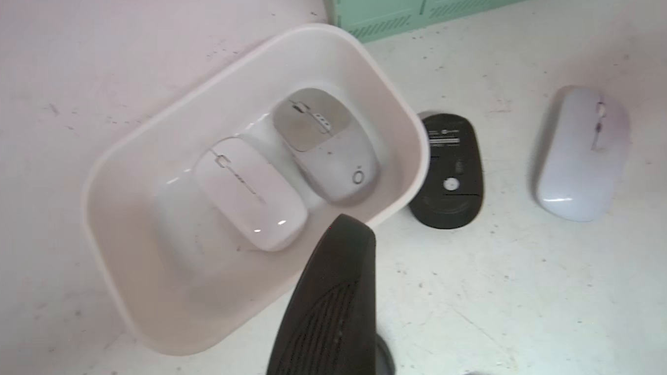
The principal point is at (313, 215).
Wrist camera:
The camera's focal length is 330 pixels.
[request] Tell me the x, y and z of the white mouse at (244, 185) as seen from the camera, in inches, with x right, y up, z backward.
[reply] (-2.3, 0.9, -10.7)
